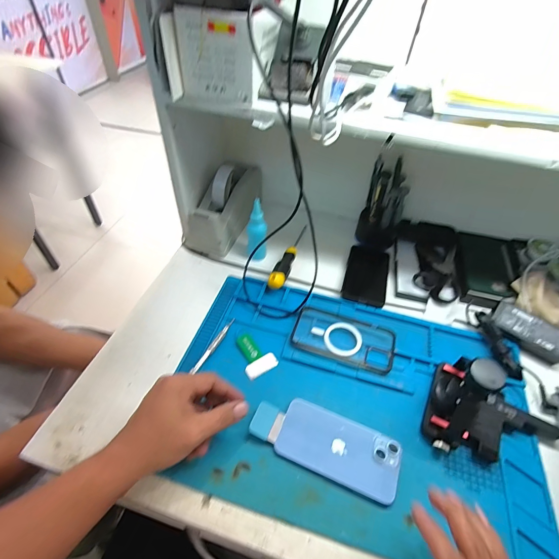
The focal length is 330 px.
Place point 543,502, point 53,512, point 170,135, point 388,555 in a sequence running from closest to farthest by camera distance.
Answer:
point 53,512
point 388,555
point 543,502
point 170,135

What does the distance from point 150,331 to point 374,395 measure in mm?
338

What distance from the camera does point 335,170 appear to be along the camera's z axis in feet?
2.491

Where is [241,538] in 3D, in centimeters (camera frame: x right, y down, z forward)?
(-4.1, 27.6, 34.9)

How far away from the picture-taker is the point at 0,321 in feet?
2.058

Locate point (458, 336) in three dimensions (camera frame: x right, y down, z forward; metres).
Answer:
(0.279, 0.090, 0.512)

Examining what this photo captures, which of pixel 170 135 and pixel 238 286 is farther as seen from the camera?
pixel 238 286

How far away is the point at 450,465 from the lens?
39.8 centimetres

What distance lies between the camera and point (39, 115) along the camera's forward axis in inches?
49.25

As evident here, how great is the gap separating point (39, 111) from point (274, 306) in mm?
1332

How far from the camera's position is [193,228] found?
0.596 metres

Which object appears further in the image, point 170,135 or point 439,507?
point 170,135

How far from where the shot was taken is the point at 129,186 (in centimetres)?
183.9

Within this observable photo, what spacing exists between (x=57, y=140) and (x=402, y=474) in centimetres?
166.0

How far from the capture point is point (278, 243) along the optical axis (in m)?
0.656

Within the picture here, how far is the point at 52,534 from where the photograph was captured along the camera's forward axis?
0.975 feet

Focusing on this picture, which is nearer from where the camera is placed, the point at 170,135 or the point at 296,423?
the point at 296,423

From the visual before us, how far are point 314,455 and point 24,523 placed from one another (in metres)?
0.288

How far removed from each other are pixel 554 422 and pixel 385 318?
0.826 feet

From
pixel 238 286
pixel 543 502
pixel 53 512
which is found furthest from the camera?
pixel 238 286

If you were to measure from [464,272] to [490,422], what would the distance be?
0.880 ft

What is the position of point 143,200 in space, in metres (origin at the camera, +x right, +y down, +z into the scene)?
(-0.809, -0.468, 1.953)

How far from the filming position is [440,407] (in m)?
0.409
